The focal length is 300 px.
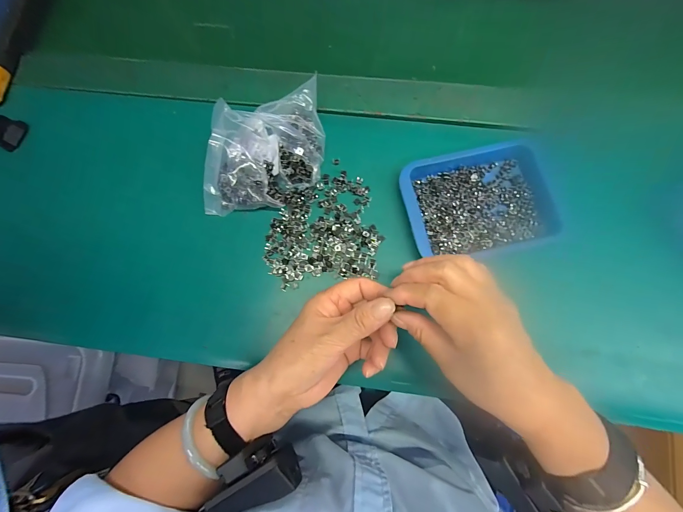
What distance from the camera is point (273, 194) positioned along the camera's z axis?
33.5 cm

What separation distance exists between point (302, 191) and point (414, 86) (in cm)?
18.6

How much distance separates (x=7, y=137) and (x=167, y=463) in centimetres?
42.0

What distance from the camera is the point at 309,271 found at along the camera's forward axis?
0.32 metres

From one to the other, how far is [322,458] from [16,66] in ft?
2.00

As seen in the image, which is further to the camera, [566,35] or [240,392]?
[566,35]

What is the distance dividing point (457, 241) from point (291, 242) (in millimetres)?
178

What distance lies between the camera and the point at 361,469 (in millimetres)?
258

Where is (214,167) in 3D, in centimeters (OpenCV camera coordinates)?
(-13.2, -9.3, 31.6)

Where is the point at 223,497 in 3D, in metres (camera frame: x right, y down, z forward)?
(-0.089, 0.182, 0.229)

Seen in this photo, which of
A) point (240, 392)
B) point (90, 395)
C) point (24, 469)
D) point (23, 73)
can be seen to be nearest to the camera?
point (240, 392)

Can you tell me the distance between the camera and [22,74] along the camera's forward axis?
15.87 inches

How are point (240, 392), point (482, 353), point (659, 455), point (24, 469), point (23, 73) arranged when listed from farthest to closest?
point (659, 455), point (23, 73), point (24, 469), point (240, 392), point (482, 353)

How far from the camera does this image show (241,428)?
237mm

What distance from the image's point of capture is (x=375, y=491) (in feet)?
0.79

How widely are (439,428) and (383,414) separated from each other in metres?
0.09

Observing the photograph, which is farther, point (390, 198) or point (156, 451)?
point (390, 198)

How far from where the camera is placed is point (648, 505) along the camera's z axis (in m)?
0.19

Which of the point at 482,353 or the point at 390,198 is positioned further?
the point at 390,198

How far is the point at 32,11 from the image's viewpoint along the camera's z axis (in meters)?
0.41

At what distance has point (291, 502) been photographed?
0.23 meters

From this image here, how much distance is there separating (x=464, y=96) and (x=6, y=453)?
0.64m

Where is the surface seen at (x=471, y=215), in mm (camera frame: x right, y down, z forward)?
(141, -44, 326)
